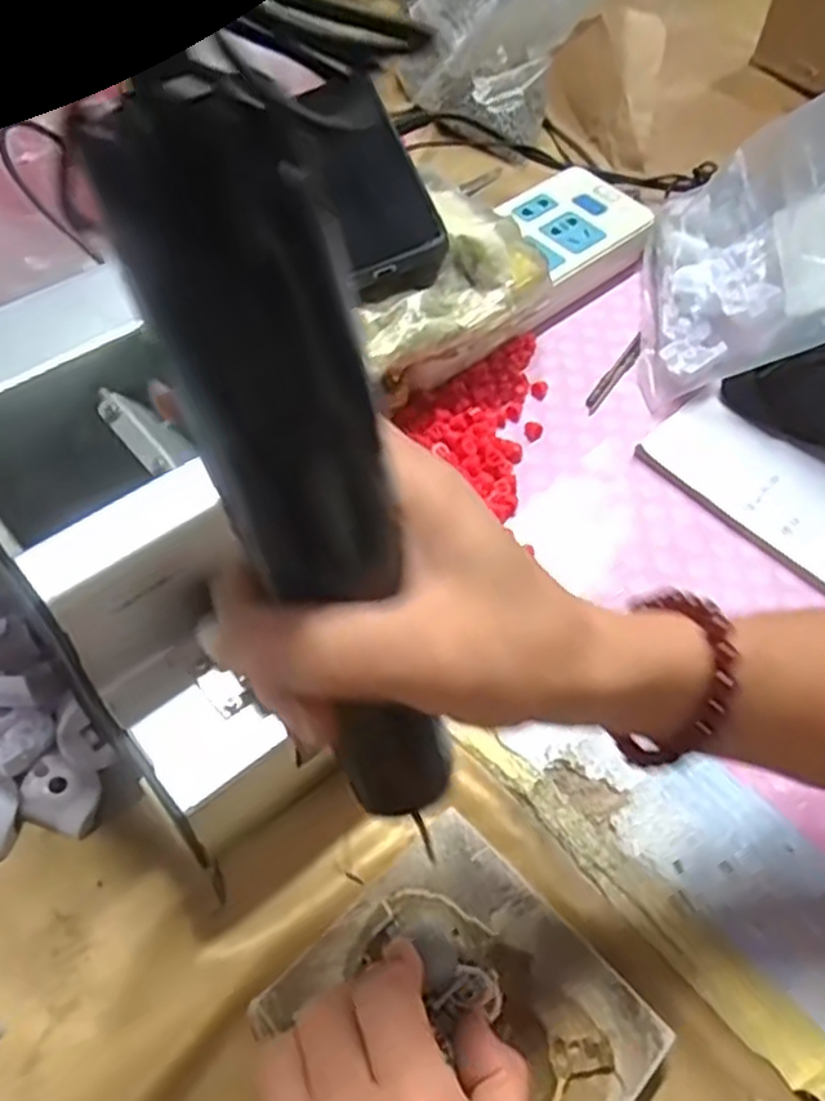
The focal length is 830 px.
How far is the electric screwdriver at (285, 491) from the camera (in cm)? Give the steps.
Edges: (138, 83), (438, 801)
Physical size across the line of sight: about 18.0 cm
Size in the image = sqrt((438 - 138)^2 + (801 - 83)^2) = 778 px
Depth = focal length * physical size / size in the image = 830 * 18.0 / 778 = 19.2 cm
